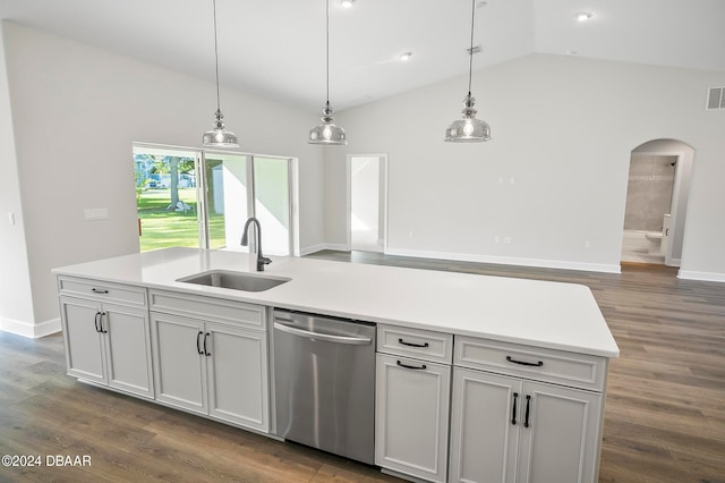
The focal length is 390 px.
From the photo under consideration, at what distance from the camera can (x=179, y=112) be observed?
16.1ft

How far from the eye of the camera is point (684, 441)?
7.63 ft

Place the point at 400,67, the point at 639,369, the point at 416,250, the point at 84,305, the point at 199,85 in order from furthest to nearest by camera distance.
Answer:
1. the point at 416,250
2. the point at 400,67
3. the point at 199,85
4. the point at 639,369
5. the point at 84,305

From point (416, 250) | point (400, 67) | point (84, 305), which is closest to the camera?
point (84, 305)

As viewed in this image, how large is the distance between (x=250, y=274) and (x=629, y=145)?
253 inches

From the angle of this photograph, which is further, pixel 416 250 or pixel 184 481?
pixel 416 250

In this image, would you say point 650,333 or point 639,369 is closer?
point 639,369

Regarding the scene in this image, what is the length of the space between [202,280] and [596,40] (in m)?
6.06

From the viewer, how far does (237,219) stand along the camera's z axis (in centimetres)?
631

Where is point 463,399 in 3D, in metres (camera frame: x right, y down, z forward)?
(0.46, 0.71, 1.77)

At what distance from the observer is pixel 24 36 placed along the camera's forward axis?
3.44 metres

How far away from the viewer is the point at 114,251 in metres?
4.34

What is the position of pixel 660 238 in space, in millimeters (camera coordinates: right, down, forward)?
(6526, -62, 8625)

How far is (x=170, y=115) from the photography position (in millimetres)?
4809

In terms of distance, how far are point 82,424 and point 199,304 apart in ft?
3.65

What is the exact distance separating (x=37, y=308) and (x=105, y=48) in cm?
268

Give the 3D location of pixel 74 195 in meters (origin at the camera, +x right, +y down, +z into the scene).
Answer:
(-2.87, -0.46, 3.92)

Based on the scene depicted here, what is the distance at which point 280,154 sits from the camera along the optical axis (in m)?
6.98

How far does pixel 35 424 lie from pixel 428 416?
7.93 ft

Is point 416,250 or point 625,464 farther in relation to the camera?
point 416,250

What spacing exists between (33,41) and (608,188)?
762 cm

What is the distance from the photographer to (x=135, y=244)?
4535 millimetres

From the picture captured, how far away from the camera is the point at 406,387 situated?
6.17 feet
